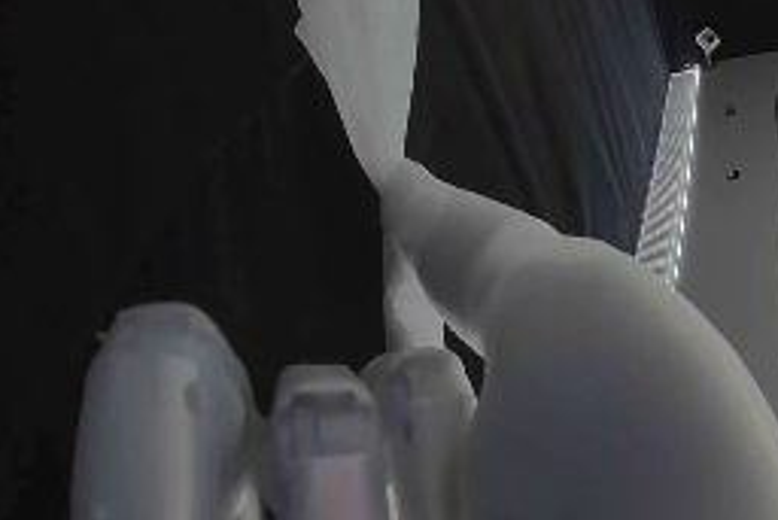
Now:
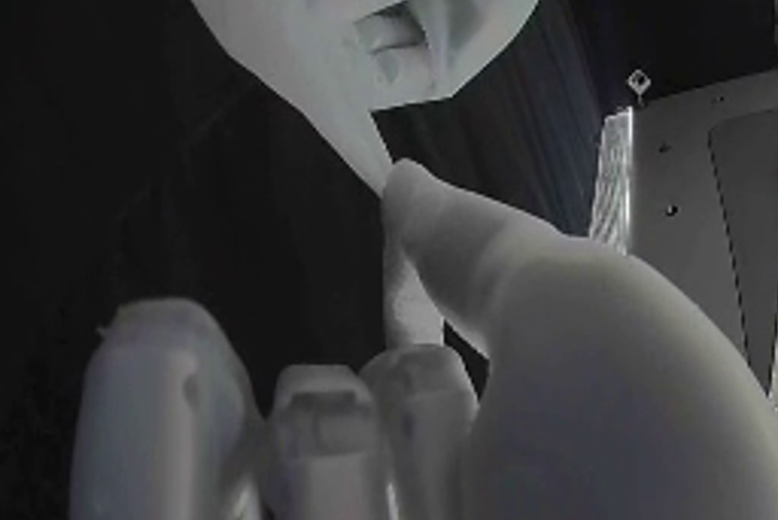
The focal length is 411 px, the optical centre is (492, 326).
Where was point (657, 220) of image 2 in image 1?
[718, 183]
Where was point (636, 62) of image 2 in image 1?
[706, 20]
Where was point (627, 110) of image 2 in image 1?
[694, 69]
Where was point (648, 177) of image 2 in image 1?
[713, 139]
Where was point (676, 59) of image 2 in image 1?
[743, 26]
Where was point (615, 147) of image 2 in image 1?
[680, 106]
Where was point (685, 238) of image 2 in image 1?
[744, 204]
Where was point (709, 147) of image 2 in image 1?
[774, 114]
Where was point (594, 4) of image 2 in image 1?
out of view
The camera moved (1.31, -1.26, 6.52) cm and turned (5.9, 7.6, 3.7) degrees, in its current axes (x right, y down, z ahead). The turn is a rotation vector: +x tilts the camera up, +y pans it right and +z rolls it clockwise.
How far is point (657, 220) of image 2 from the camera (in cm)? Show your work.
In image 1: (718, 183)
Lens distortion: too large to triangulate
Depth ≈ 177.1 cm
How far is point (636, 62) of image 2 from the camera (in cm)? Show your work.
In image 1: (706, 20)
Lens distortion: too large to triangulate
Depth ≈ 224.7 cm
